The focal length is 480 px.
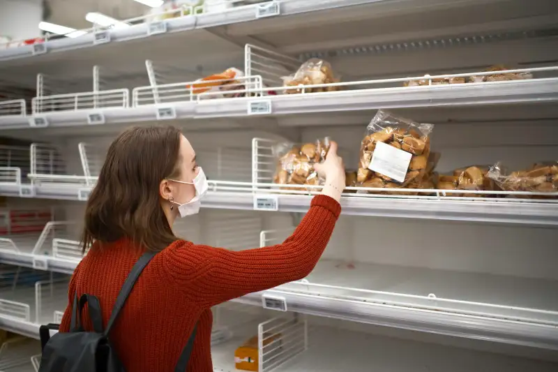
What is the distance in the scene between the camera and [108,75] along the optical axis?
9.55 feet

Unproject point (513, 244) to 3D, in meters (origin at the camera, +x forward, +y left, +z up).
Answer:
(1.98, -0.97, -0.24)

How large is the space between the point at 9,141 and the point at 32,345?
135 centimetres

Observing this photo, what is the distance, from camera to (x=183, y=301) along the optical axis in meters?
1.21

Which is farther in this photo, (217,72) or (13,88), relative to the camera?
(13,88)

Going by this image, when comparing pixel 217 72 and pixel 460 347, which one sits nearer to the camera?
pixel 460 347

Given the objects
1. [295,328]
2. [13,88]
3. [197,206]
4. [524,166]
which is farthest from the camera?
[13,88]

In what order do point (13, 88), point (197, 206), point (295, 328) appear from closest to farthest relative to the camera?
point (197, 206), point (295, 328), point (13, 88)

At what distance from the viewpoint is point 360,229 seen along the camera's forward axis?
7.54 ft

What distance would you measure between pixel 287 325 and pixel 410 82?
4.33ft

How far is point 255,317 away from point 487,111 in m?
1.54

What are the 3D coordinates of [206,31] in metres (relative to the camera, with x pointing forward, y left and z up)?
(2.03, 0.31, 0.66)

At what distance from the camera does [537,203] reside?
1365 mm

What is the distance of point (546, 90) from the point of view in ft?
4.35

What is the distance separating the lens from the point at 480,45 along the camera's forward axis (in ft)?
6.48

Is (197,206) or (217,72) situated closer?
(197,206)

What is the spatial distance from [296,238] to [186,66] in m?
1.68

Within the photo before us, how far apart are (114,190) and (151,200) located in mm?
107

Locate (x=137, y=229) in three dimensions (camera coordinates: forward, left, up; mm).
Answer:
(1248, 371, -113)

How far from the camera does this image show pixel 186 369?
4.30 ft

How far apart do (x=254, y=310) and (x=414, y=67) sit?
148cm

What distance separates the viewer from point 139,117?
6.96ft

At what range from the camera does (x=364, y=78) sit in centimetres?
223
